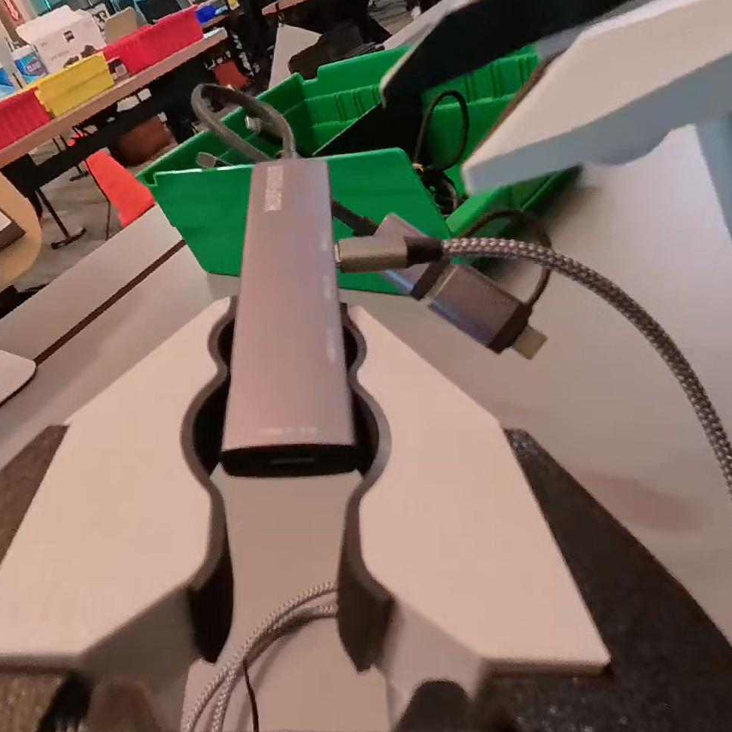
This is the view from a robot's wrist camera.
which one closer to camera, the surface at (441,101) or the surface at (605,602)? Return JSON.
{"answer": "surface at (605,602)"}
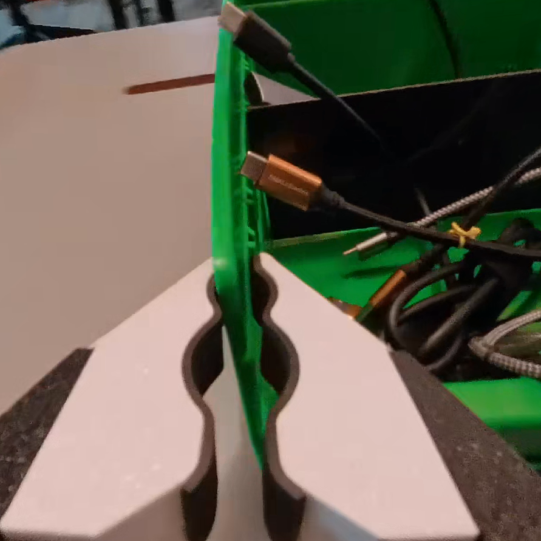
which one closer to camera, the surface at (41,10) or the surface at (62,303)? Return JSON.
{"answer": "surface at (62,303)"}
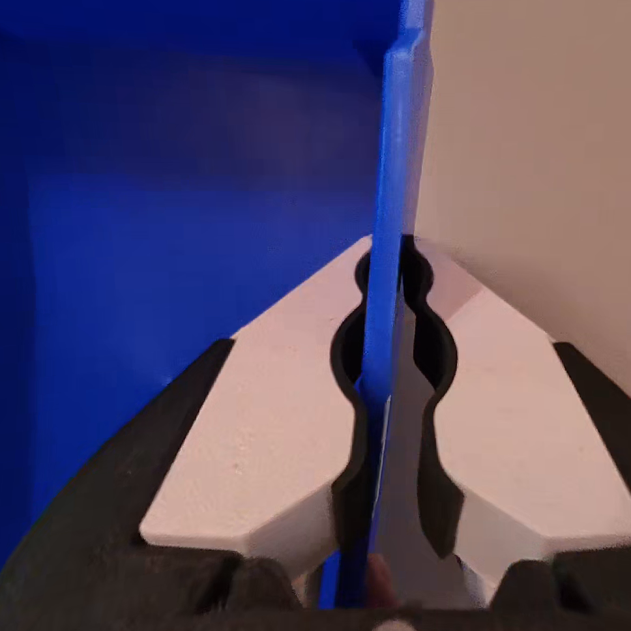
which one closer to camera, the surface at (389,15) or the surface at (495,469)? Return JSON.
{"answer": "surface at (495,469)"}
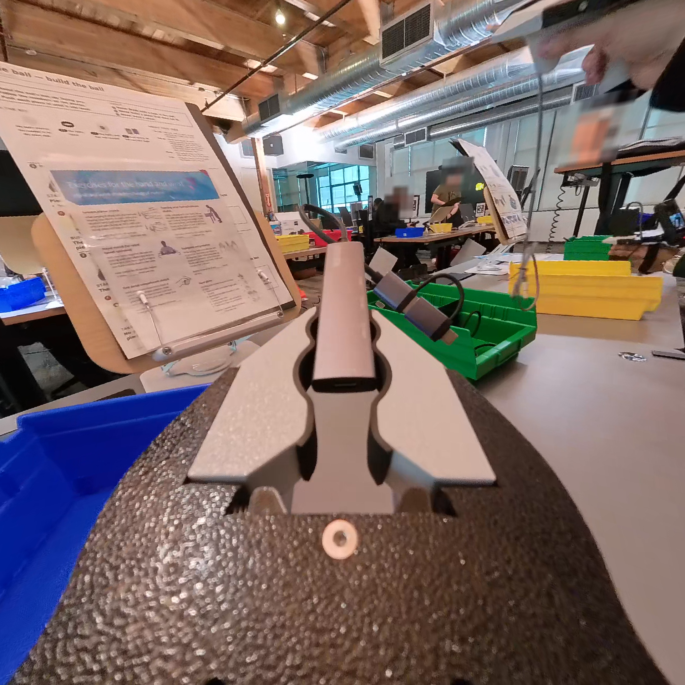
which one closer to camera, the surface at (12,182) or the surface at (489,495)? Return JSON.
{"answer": "surface at (489,495)"}
